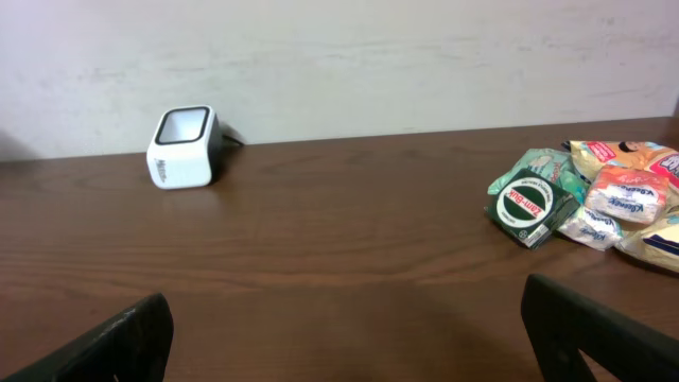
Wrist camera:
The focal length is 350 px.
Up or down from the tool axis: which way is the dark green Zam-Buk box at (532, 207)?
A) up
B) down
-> B)
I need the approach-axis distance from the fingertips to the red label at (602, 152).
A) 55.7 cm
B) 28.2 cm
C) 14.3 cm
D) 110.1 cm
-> B)
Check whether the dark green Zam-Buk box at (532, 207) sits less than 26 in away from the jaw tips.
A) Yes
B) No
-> A)
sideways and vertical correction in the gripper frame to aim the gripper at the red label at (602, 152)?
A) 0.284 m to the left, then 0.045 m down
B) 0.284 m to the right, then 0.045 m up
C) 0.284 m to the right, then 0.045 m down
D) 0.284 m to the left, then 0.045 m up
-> C)
